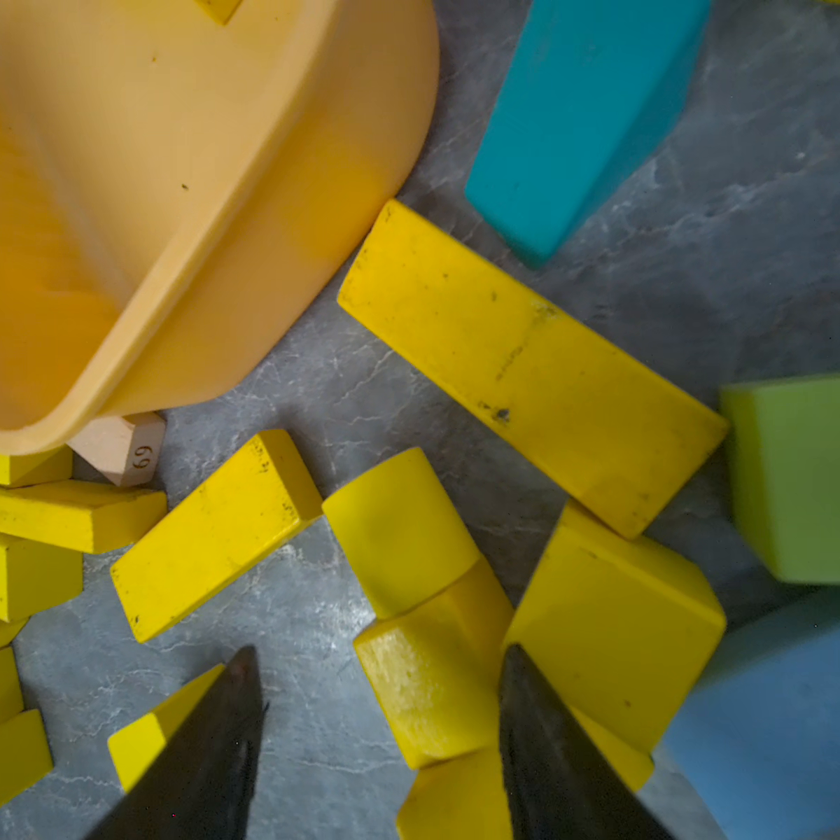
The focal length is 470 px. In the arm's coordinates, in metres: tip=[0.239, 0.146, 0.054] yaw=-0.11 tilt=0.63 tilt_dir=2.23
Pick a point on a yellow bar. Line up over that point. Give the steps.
Yellow bar: at (428, 690)
Where the gripper would land: (404, 647)
Gap right in the picture ~ 0.006 m
Gap up in the picture ~ -0.007 m
Picture right, in the arm's axes = (cos(yaw), sin(yaw)) = (cos(-0.11), sin(-0.11)) = (0.994, -0.110)
Picture up, in the arm's axes = (-sin(yaw), cos(yaw)) = (0.110, 0.994)
Move = gap right * picture right + gap up * picture up = 0.006 * (0.994, -0.110) + (-0.007) * (0.110, 0.994) = (0.005, -0.008) m
Target = tip + move = (0.239, 0.146) + (0.005, -0.008) = (0.244, 0.138) m
Length of the move = sqrt(0.005**2 + (-0.008)**2) = 0.009 m
Lined up to begin with (within 0.02 m)? 0.009 < 0.02, so yes
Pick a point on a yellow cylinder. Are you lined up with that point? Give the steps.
Yellow cylinder: at (397, 530)
Where the gripper would land: (404, 647)
Gap right in the picture ~ -0.004 m
Gap up in the picture ~ 0.024 m
Picture right, in the arm's axes = (cos(yaw), sin(yaw)) = (cos(-0.11), sin(-0.11)) = (0.994, -0.110)
Picture up, in the arm's axes = (-sin(yaw), cos(yaw)) = (0.110, 0.994)
Move = gap right * picture right + gap up * picture up = -0.004 * (0.994, -0.110) + 0.024 * (0.110, 0.994) = (-0.001, 0.024) m
Target = tip + move = (0.239, 0.146) + (-0.001, 0.024) = (0.238, 0.170) m
Length of the move = sqrt((-0.001)**2 + 0.024**2) = 0.024 m
Lined up (within 0.02 m)? 0.024 >= 0.02, so no
